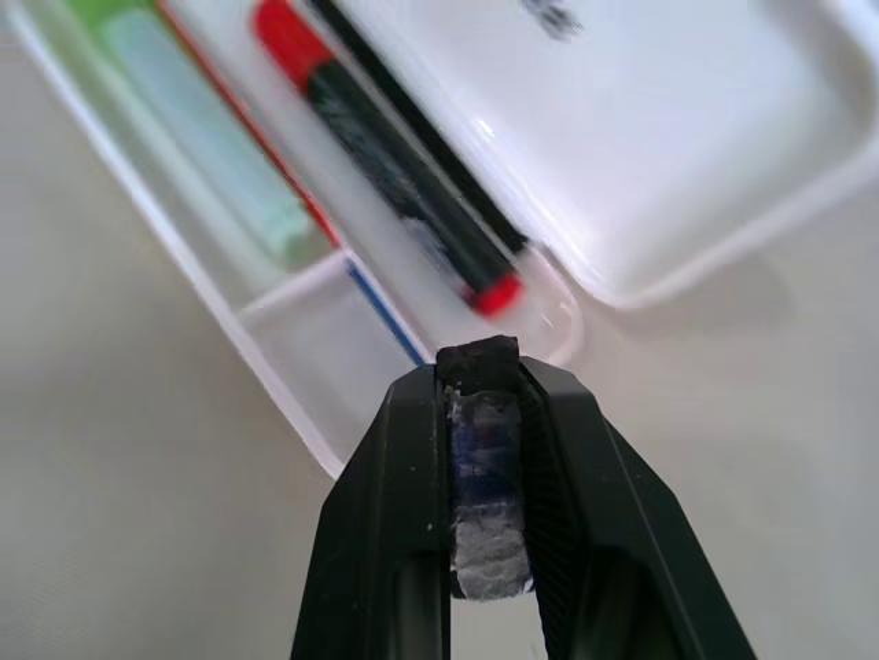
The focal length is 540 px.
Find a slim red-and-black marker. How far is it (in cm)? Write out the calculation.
Position in the image: (469, 257)
Opposite edges: (364, 171), (404, 138)
Size in pixels = sqrt((404 - 364)**2 + (171 - 138)**2) = 52 px
Physical size ~ 1.5 cm
Depth = focal length * physical size / size in pixels = 540 * 1.5 / 52 = 15.6 cm
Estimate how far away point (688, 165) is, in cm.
12.2
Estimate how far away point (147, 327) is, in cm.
14.4
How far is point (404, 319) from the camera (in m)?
0.159
